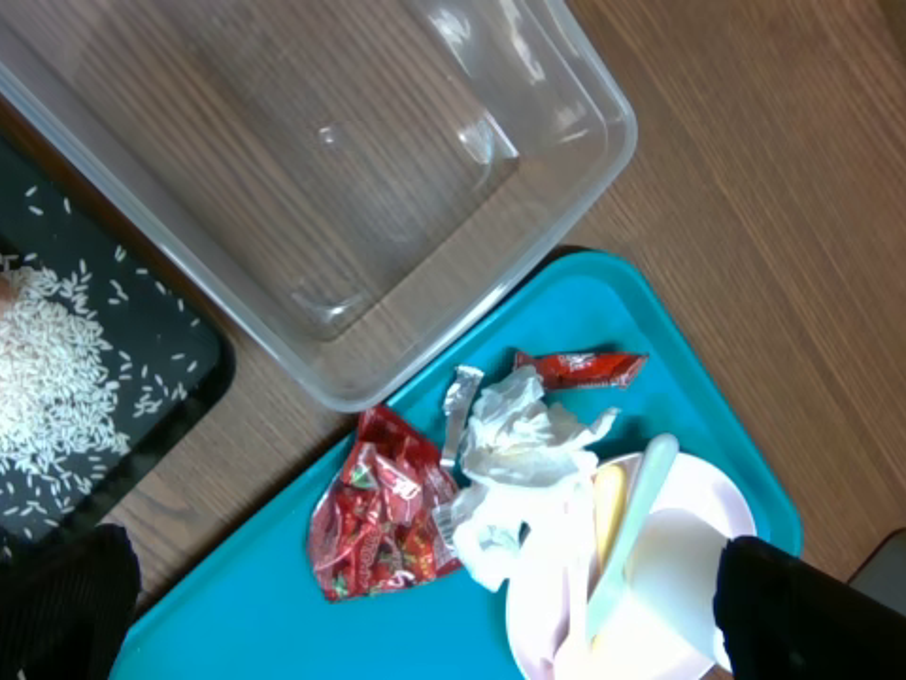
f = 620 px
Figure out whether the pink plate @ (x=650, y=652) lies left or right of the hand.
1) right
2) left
1

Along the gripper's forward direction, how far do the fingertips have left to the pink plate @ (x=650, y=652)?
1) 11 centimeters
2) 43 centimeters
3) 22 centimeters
3

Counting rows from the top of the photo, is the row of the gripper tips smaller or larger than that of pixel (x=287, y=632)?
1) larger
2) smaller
2

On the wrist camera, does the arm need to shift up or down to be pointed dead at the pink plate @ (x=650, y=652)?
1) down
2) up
1

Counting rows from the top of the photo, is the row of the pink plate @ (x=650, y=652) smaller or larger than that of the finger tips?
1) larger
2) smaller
1

